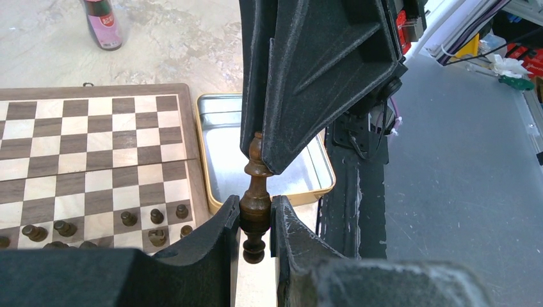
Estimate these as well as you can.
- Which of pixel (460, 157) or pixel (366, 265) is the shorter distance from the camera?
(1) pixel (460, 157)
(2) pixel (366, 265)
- (2) pixel (366, 265)
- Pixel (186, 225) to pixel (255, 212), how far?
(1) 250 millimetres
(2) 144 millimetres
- (1) 250 millimetres
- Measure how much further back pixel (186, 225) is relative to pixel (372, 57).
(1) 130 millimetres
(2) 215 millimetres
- (2) 215 millimetres
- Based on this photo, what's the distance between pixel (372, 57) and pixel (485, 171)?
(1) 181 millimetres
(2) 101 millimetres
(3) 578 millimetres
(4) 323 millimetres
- (3) 578 millimetres
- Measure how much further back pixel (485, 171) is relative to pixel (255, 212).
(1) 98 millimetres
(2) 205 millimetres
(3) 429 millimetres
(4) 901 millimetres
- (3) 429 millimetres
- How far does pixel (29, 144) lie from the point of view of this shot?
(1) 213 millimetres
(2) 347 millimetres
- (2) 347 millimetres
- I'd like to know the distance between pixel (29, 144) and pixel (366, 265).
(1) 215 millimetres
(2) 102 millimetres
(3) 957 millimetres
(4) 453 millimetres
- (4) 453 millimetres
